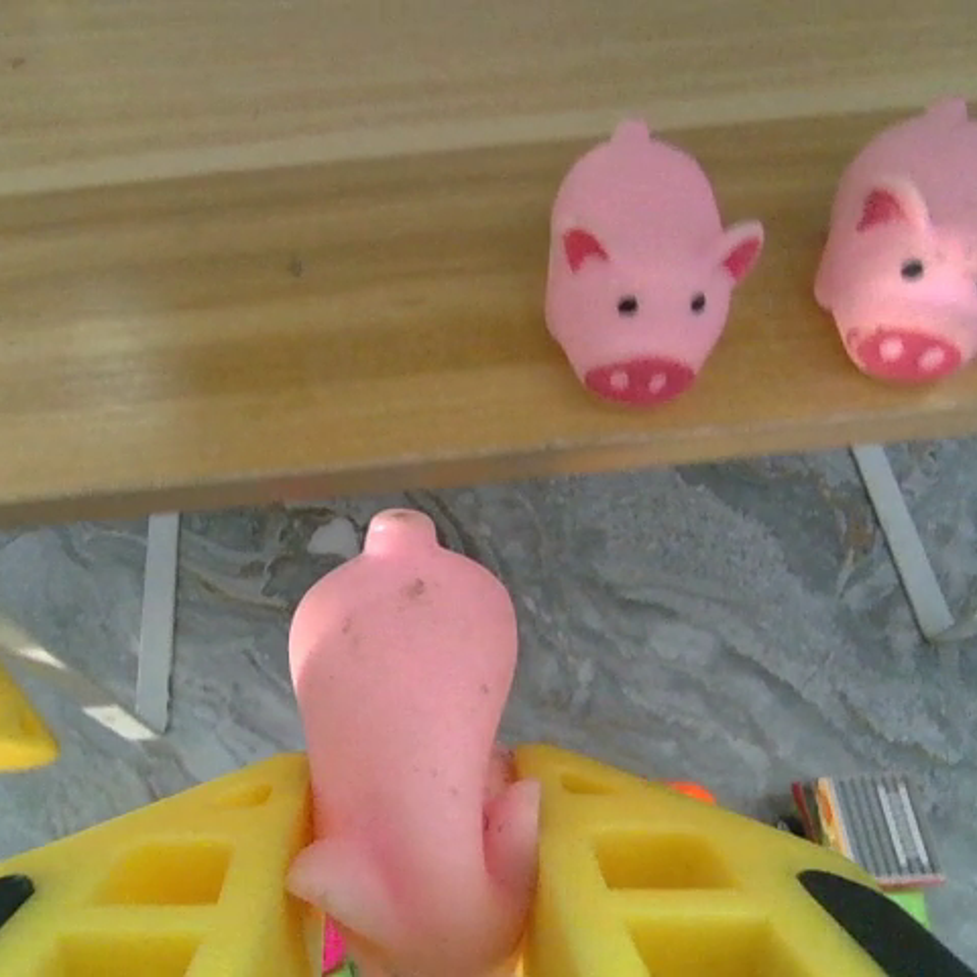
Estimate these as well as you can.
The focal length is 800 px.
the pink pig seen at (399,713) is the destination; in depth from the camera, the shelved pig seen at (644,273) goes closer
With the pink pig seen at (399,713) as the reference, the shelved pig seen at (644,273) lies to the right in the picture.
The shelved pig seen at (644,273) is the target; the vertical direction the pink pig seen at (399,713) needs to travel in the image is up.
